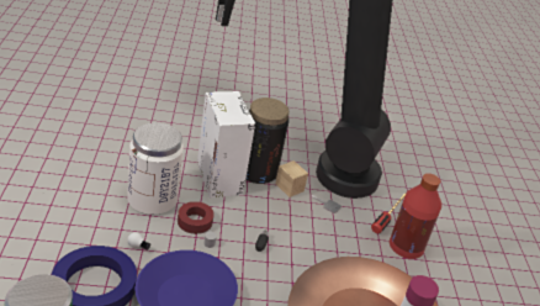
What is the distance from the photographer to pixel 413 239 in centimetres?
108.9

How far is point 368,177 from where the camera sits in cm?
122.5

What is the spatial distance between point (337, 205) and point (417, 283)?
546 mm

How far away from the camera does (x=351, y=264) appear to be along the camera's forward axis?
1061 millimetres

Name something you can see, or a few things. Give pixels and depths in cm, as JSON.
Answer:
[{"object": "box", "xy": [225, 143], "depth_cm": 109.8}, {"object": "block", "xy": [291, 178], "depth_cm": 117.4}]

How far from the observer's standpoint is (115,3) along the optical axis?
1.713 metres

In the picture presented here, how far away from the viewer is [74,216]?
108.1 centimetres

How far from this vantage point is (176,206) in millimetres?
1135

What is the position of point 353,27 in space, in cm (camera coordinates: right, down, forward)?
(13.8, -20.8, 107.1)

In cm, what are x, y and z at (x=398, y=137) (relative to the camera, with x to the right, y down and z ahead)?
(28.3, -3.3, 141.5)

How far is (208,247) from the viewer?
1.068 meters

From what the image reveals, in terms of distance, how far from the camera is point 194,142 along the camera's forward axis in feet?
4.222
